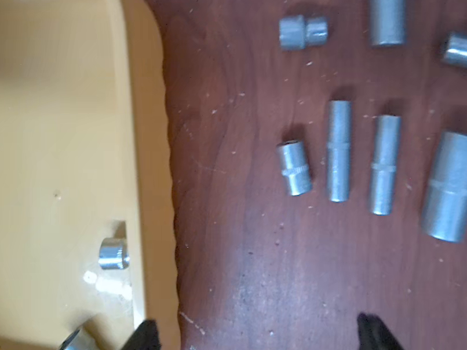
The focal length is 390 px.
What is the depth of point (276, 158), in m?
0.203
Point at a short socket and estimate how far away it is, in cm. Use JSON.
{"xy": [462, 150], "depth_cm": 17.1}
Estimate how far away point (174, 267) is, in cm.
20.4
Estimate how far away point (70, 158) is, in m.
0.219
